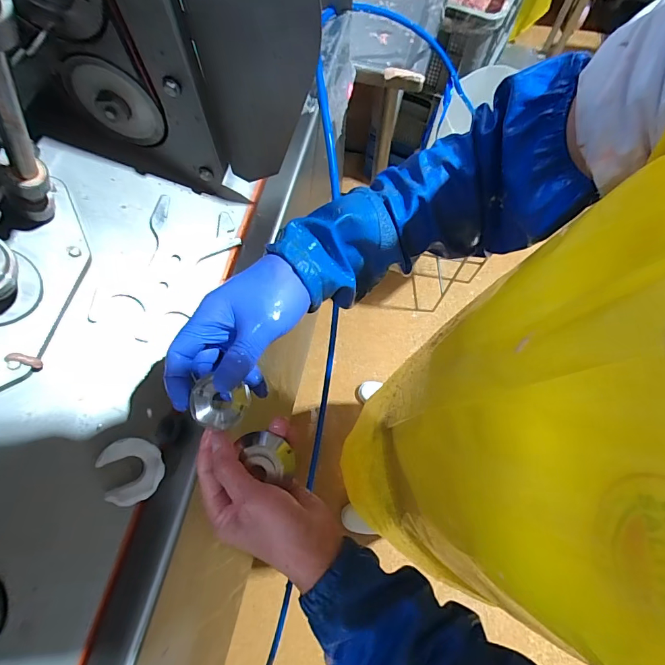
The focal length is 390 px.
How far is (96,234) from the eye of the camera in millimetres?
457

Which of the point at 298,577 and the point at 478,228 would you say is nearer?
the point at 298,577

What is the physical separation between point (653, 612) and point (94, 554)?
459mm

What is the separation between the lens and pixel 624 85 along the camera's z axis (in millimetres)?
235

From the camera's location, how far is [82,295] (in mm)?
441

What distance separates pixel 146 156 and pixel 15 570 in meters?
0.476

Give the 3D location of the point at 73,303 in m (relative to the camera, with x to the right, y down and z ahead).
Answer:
(-0.288, -0.032, 0.433)

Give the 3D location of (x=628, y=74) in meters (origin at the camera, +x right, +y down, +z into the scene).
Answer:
(0.178, -0.155, 0.234)

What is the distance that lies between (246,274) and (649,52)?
295mm

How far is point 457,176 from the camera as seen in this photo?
0.354 metres

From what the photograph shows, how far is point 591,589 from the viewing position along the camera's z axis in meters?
0.201

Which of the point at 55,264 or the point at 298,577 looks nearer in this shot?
the point at 298,577

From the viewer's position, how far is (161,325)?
475mm

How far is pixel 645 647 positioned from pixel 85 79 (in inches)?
24.50

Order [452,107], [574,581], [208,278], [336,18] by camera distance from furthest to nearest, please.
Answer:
[452,107] → [336,18] → [208,278] → [574,581]

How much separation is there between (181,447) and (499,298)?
1.214 feet

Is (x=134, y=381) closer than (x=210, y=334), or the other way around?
(x=210, y=334)

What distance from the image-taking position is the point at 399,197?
35.6 centimetres

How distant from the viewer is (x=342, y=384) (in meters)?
1.439

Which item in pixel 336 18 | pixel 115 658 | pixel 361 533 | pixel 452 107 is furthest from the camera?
pixel 361 533

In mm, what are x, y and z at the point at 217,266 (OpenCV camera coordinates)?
(-157, -90, 531)

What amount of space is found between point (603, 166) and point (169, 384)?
0.356 meters

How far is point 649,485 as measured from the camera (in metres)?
0.175
